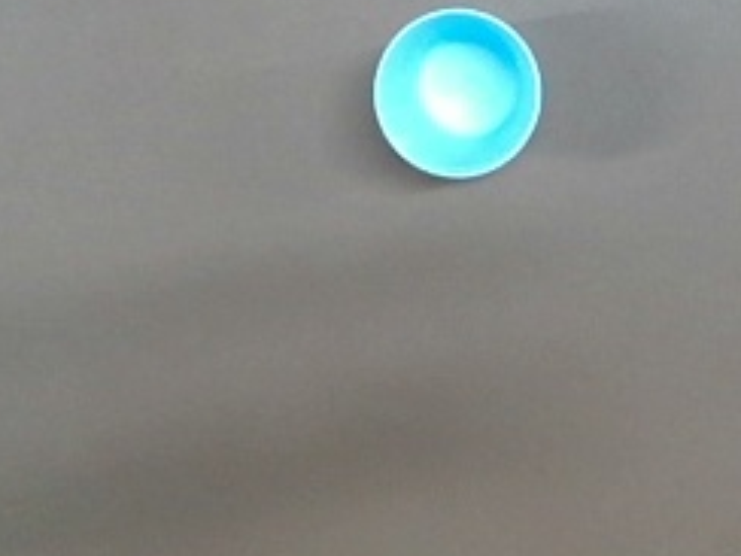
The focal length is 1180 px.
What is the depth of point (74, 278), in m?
0.644
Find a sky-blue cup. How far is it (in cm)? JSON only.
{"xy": [457, 92], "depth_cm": 59.3}
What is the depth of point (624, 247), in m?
0.632
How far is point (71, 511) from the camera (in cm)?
66.9
